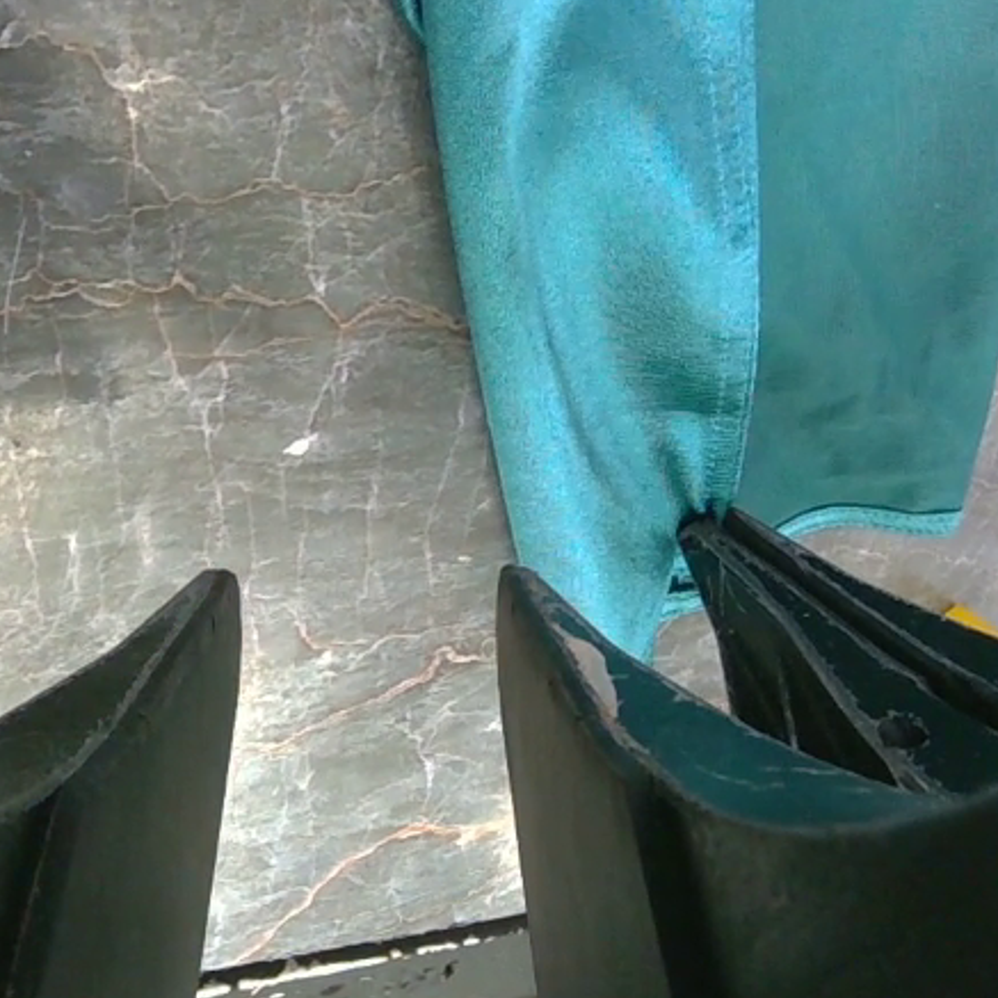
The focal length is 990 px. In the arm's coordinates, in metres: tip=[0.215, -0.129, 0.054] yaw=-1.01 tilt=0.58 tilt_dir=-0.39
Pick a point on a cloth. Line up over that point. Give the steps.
Cloth: at (670, 213)
Spot straight below the gripper: (244, 449)
Error right in the picture ~ 0.090 m
Error up in the picture ~ 0.033 m
Picture right, in the arm's axes = (cos(yaw), sin(yaw)) = (cos(-1.01), sin(-1.01)) = (0.532, -0.847)
Picture up, in the arm's axes = (-sin(yaw), cos(yaw)) = (0.847, 0.532)
Move = error right * picture right + error up * picture up = 0.090 * (0.532, -0.847) + 0.033 * (0.847, 0.532) = (0.076, -0.059) m
Target = tip + move = (0.215, -0.129) + (0.076, -0.059) = (0.291, -0.188) m
Length of the move = sqrt(0.076**2 + (-0.059)**2) = 0.096 m
Lined up to begin with (within 0.02 m)? 0.096 >= 0.02, so no
